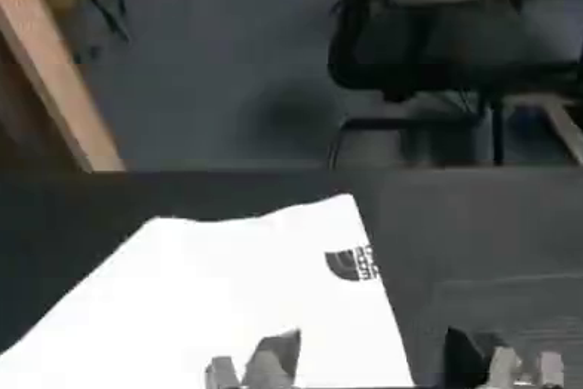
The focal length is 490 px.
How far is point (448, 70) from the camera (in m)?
1.259
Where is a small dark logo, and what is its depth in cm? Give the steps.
Position in the image: (352, 265)
Edges: (330, 269), (374, 261)
Size in pixels = sqrt((374 - 330)^2 + (269 - 261)^2) = 45 px
Real size: about 2.4 cm
Depth = focal length * real size / size in pixels = 490 * 2.4 / 45 = 26.1 cm
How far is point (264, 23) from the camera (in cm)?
303.8
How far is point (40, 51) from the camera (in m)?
0.868
